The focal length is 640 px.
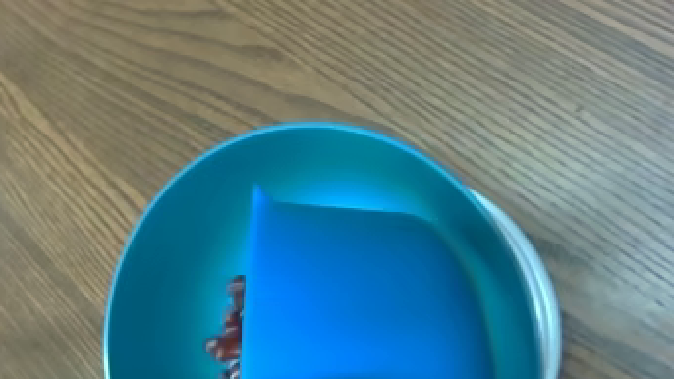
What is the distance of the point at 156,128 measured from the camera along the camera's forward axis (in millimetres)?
380

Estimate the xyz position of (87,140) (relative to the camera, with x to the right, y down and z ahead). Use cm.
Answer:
(-16.2, -3.2, 39.6)

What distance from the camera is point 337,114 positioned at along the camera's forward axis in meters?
0.345

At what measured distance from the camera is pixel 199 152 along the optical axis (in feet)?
1.207

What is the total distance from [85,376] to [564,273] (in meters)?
0.276

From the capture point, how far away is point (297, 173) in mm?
275

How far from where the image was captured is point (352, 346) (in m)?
0.110

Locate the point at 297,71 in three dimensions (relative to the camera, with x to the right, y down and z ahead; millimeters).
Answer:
(-23, -65, 356)

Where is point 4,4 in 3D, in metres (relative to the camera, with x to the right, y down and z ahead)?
(-0.240, -0.134, 0.437)

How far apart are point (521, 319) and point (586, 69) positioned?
14.8cm

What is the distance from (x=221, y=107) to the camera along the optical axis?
1.208ft

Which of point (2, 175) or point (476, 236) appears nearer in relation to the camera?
point (476, 236)

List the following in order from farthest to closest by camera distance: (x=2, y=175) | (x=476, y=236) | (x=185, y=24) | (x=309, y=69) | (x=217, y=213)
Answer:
1. (x=2, y=175)
2. (x=185, y=24)
3. (x=309, y=69)
4. (x=217, y=213)
5. (x=476, y=236)

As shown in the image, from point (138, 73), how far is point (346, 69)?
13.6 cm

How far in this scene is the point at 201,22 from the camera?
0.381m

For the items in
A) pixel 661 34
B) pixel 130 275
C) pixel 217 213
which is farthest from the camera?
pixel 661 34

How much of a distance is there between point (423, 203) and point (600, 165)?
92 mm

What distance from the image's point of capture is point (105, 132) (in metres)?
0.392

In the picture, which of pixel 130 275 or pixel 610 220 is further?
pixel 610 220

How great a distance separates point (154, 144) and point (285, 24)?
4.16 inches

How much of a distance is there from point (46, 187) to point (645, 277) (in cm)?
34.4

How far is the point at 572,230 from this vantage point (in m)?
0.302
